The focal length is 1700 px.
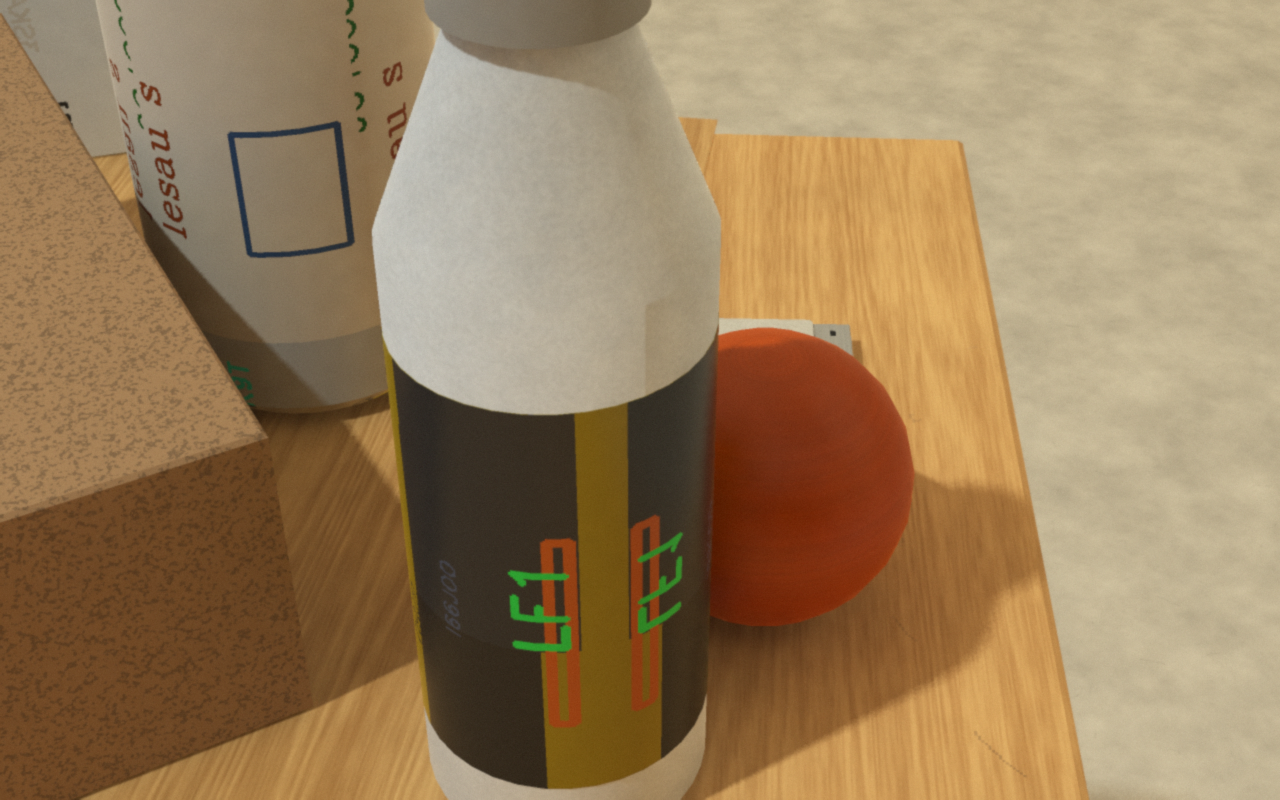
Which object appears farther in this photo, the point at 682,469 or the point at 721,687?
the point at 721,687

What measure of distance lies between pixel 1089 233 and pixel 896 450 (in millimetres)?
1551

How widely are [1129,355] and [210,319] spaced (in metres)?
1.361

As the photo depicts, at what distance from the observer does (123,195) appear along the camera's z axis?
467 millimetres

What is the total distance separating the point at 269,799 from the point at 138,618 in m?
0.041

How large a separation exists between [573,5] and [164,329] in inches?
4.85

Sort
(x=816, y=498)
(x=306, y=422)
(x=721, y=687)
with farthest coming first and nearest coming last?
(x=306, y=422), (x=721, y=687), (x=816, y=498)

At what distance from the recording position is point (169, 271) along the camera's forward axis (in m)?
0.369

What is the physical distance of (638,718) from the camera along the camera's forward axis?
27.5 centimetres

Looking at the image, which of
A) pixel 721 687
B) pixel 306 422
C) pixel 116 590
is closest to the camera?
pixel 116 590

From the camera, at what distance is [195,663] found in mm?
294

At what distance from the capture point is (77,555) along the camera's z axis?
27.0 centimetres

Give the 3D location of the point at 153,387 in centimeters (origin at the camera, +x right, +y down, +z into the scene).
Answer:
(-8.2, -0.2, 28.6)

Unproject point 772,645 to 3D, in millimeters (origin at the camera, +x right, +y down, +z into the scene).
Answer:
(26, 47, 328)

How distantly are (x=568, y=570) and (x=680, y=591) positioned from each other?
23 mm

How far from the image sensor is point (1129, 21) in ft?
7.265

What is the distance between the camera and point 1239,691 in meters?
1.264

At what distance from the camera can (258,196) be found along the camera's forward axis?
0.347m

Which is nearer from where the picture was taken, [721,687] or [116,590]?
[116,590]

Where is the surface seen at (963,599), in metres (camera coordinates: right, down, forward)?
(0.064, 0.040, 0.339)

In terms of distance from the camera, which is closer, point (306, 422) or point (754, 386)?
point (754, 386)

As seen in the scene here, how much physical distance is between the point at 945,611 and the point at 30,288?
18.4cm

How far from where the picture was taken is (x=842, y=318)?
419 mm
